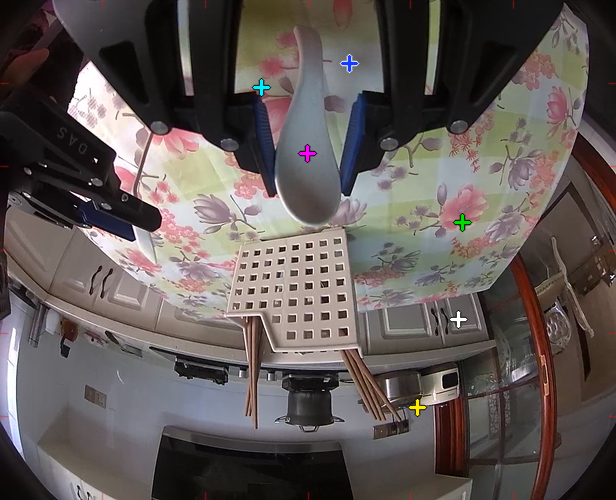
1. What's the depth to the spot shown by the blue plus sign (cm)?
13.9 centimeters
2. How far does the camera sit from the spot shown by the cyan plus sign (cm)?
15.6 centimeters
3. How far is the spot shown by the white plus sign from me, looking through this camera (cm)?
94.6 centimeters
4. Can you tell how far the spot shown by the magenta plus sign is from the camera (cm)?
10.9 centimeters
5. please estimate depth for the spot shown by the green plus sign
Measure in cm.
27.9 centimeters
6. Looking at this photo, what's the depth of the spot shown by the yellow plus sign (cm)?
117.3 centimeters
